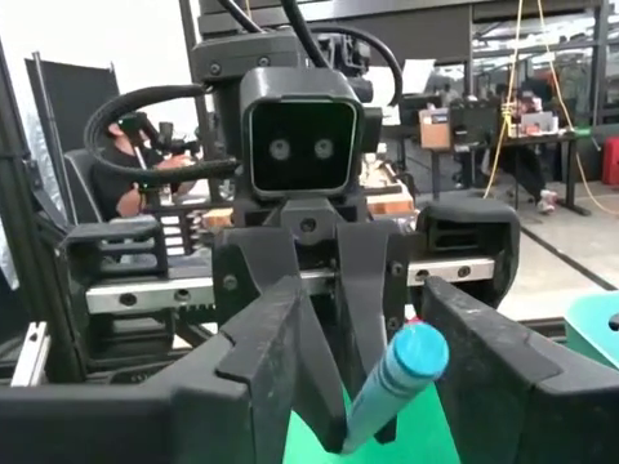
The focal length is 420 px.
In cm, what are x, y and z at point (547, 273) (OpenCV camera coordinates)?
(159.3, 28.1, 271.8)

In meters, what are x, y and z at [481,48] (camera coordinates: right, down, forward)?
(1.816, -1.934, 4.290)

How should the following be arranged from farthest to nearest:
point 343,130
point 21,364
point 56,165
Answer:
1. point 56,165
2. point 21,364
3. point 343,130

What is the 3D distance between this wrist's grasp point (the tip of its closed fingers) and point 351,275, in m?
0.039

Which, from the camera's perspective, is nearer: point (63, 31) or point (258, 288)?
point (258, 288)

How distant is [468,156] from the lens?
14.033ft

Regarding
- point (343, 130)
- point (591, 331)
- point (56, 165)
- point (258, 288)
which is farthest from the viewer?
point (56, 165)

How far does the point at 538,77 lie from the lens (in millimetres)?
4268

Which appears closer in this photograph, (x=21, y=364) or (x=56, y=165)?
(x=21, y=364)

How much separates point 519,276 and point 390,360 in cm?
300.2

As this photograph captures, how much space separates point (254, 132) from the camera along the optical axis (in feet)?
0.555

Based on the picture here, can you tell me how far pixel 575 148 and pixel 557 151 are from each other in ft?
0.700

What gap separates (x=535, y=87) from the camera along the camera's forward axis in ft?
14.044

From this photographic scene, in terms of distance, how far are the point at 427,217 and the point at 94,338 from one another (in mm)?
148

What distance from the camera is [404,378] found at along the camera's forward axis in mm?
73

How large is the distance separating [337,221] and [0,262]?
2941 millimetres

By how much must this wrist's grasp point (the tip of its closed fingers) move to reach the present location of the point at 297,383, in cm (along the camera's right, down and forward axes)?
(-1.9, 2.5, 1.0)

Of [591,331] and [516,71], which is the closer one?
[591,331]

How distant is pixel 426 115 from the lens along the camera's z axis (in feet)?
12.566

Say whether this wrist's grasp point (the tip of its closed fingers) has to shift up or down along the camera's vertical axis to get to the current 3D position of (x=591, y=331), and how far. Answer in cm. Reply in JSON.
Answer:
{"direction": "down", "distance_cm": 7.8}

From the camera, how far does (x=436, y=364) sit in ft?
0.233

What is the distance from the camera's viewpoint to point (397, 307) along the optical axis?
164mm

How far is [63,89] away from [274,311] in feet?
12.509

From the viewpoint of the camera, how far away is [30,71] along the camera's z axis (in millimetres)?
3004

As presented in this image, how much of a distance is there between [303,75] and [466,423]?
145mm

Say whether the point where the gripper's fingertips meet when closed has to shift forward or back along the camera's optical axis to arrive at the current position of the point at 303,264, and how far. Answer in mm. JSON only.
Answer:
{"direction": "forward", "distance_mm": 68}

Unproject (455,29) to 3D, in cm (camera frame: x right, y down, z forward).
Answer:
(153.7, -212.6, 427.9)
